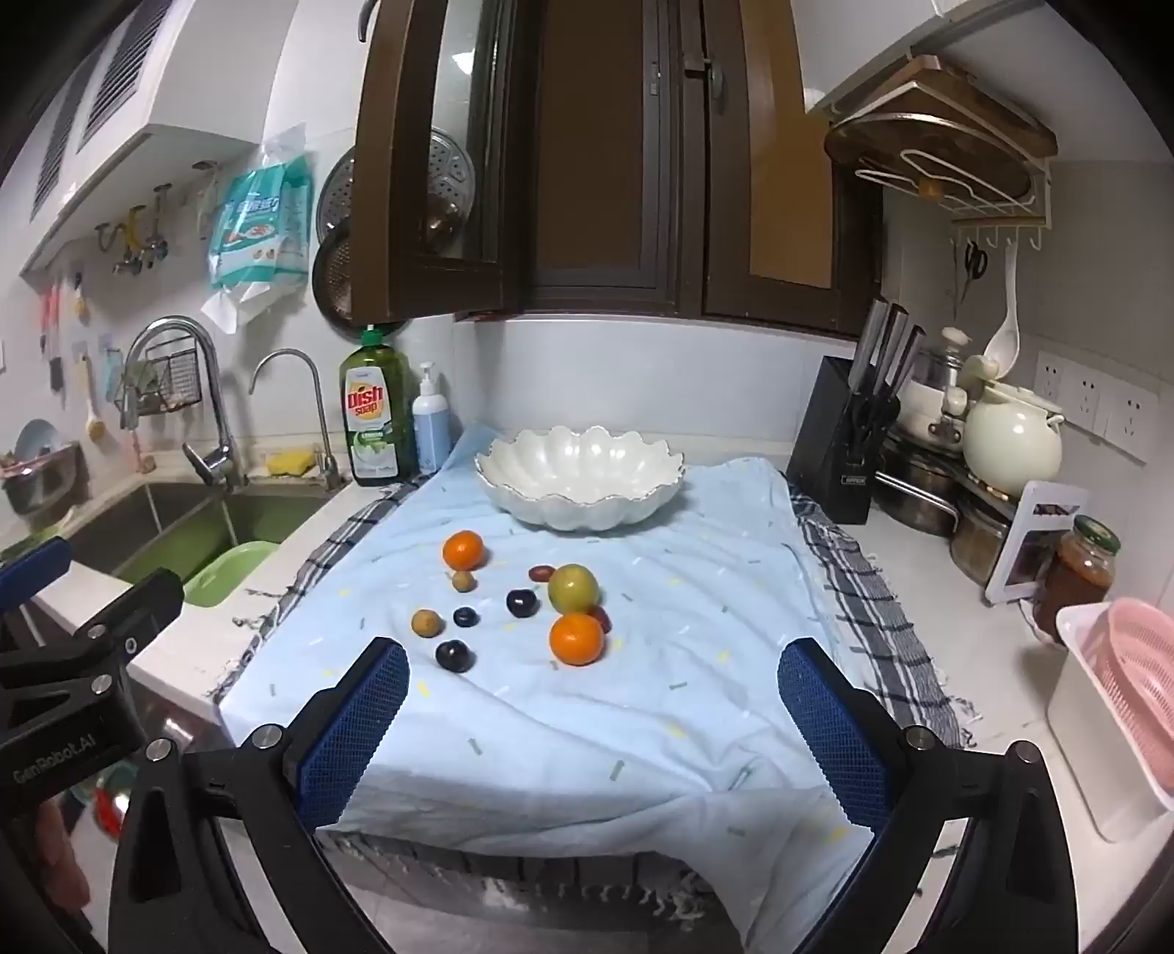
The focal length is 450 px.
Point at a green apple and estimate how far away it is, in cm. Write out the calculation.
Location: (573, 588)
Edges: (547, 590), (598, 586)
Size in the image = √((598 - 547)² + (590 - 586)²) = 51 px
Actual size ≈ 4.7 cm
Distance = focal length · actual size / size in the image = 450 · 4.7 / 51 = 41.5 cm
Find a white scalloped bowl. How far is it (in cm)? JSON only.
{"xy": [580, 470], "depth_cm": 70.5}
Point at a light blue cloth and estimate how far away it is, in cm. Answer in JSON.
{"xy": [624, 705], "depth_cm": 31.5}
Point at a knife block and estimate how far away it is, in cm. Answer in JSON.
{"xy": [844, 441], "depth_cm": 55.0}
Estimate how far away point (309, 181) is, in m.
0.534
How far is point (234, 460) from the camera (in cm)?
69.3
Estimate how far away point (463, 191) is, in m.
0.553
